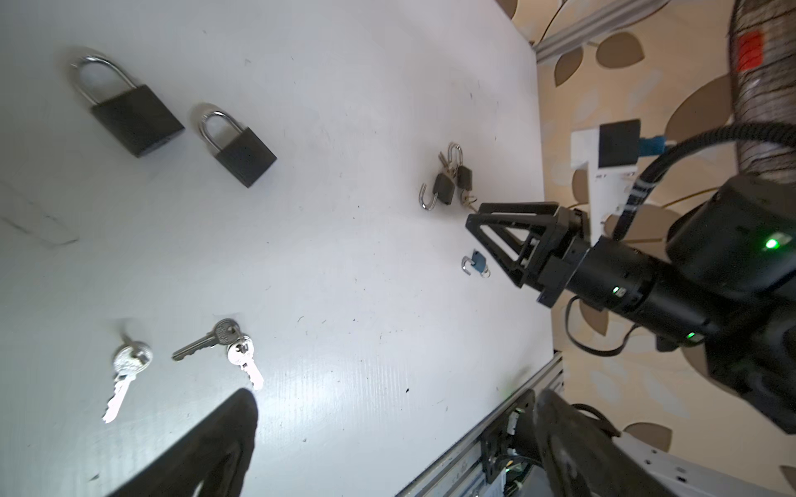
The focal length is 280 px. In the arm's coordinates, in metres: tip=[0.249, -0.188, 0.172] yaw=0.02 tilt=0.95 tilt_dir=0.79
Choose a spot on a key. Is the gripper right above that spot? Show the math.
Key: at (225, 334)
Where the gripper would land: (241, 345)
Error right in the picture ≈ -0.011 m
Error up in the picture ≈ 0.009 m
Picture right, in the arm's axes = (cos(yaw), sin(yaw)) = (cos(0.02), sin(0.02)) = (1.000, 0.020)
Picture up, in the arm's axes = (-sin(yaw), cos(yaw)) = (-0.020, 1.000)
Move = error right × picture right + error up × picture up = -0.011 × (1.000, 0.020) + 0.009 × (-0.020, 1.000) = (-0.011, 0.009) m
Goal = tip + move = (0.249, -0.188) + (-0.011, 0.009) = (0.238, -0.179) m
Length of the move = √((-0.011)² + 0.009²) = 0.014 m
Lined up (within 0.02 m)? 0.014 < 0.02, so yes
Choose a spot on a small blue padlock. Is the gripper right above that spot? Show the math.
Small blue padlock: at (476, 261)
Where the gripper would land: (241, 345)
Error right in the picture ≈ 0.323 m
Error up in the picture ≈ 0.077 m
Picture right, in the arm's axes = (cos(yaw), sin(yaw)) = (cos(0.02), sin(0.02)) = (1.000, 0.020)
Picture up, in the arm's axes = (-sin(yaw), cos(yaw)) = (-0.020, 1.000)
Move = error right × picture right + error up × picture up = 0.323 × (1.000, 0.020) + 0.077 × (-0.020, 1.000) = (0.321, 0.083) m
Goal = tip + move = (0.249, -0.188) + (0.321, 0.083) = (0.570, -0.105) m
Length of the move = √(0.321² + 0.083²) = 0.332 m
Lined up (within 0.02 m)? 0.332 ≥ 0.02, so no
